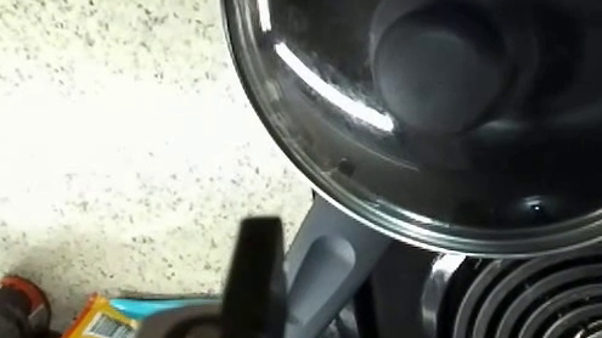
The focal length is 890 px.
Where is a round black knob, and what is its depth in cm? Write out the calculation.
Position in the image: (442, 58)
Edge pixels: (380, 94), (504, 44)
Span in pixels = √((504 - 380)² + (94 - 44)²) = 134 px
Real span ≈ 4.3 cm
Depth = focal length · real span / span in pixels = 890 · 4.3 / 134 = 28.6 cm
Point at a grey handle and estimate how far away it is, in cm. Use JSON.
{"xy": [335, 253], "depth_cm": 40.6}
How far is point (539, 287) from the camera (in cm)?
46.8
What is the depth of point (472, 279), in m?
0.481
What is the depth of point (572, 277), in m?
0.461
